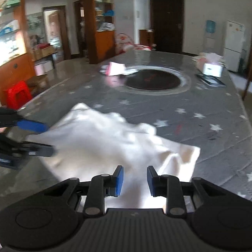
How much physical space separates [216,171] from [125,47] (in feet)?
11.740

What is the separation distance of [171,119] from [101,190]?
26.2 cm

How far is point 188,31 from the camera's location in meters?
3.217

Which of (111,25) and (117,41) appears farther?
(117,41)

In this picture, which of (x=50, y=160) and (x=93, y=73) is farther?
(x=93, y=73)

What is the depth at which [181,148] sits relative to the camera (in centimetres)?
21.2

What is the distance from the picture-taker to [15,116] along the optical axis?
19.5 centimetres

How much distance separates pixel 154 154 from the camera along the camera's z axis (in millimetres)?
208

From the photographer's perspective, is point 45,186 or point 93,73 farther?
point 93,73

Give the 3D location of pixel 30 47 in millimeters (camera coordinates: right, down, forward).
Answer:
(-1466, -1199, 1578)

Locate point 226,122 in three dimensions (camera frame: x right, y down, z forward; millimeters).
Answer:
(239, -11, 284)

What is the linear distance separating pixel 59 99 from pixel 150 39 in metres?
4.002

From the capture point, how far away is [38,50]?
2.984 meters

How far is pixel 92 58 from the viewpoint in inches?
128.15

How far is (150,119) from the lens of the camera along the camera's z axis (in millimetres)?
307

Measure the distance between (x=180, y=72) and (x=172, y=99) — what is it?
0.277 m

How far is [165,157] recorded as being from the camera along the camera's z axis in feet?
0.654
